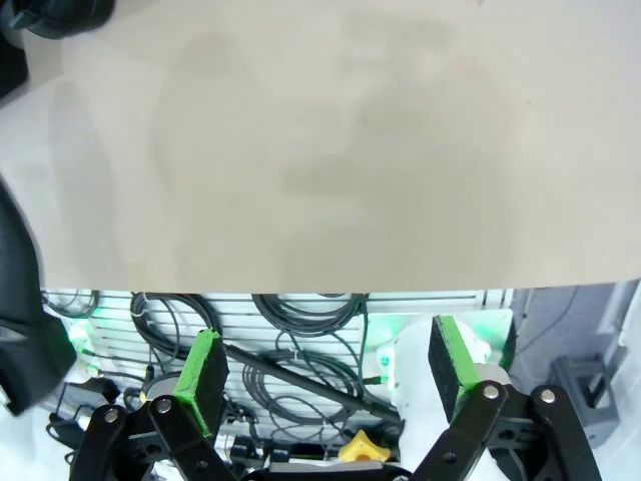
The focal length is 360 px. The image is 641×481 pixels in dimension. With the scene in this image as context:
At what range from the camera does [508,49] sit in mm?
223

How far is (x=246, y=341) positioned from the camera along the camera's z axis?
24.81 inches

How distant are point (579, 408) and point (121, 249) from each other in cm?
186.9

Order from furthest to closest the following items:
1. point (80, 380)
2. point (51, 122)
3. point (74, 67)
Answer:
point (80, 380) > point (51, 122) > point (74, 67)

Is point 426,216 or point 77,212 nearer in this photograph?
point 426,216

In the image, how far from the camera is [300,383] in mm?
624

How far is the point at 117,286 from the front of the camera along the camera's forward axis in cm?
41.1

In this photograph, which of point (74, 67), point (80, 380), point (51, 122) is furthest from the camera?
point (80, 380)

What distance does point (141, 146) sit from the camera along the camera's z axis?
0.310 meters

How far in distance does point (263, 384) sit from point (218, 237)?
0.435 metres

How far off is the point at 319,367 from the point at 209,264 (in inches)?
13.52

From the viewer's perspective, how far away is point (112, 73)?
0.274 metres

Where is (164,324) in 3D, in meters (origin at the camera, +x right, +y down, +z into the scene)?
(-0.299, 0.141, 0.638)

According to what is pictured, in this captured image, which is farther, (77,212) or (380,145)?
(77,212)

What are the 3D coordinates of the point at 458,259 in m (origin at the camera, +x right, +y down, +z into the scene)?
(0.128, 0.008, 0.323)

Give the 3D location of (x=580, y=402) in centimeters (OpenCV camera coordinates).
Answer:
(123.7, 72.7, 130.6)

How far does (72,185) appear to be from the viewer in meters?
0.345

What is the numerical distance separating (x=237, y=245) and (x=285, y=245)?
0.049m

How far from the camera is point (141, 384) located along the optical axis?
2.466 feet

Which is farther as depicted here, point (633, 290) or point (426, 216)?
point (633, 290)

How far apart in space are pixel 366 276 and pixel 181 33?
0.279m

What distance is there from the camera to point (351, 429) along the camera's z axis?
28.19 inches

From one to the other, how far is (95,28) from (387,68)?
0.275m
